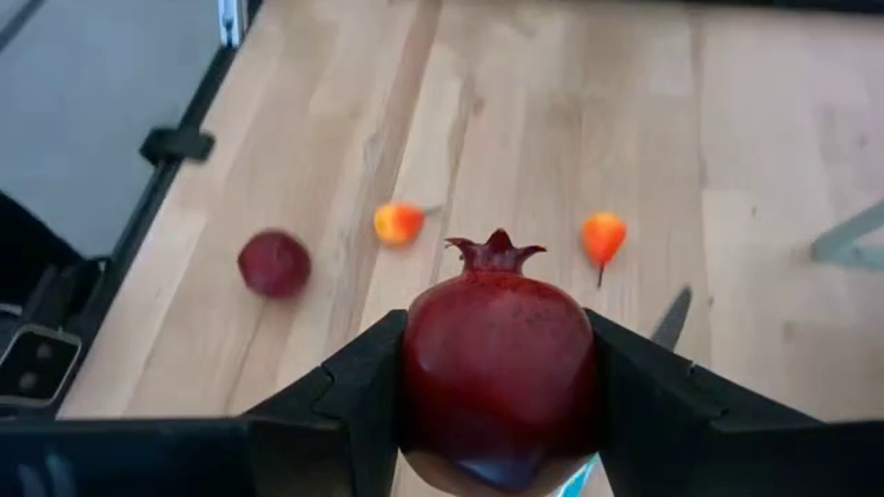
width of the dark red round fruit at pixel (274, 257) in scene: 5 centimeters
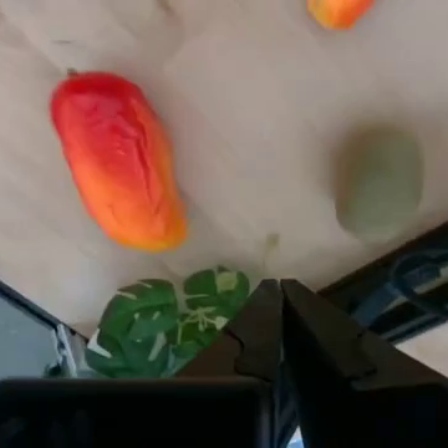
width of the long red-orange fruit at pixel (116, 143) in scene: 6 centimeters
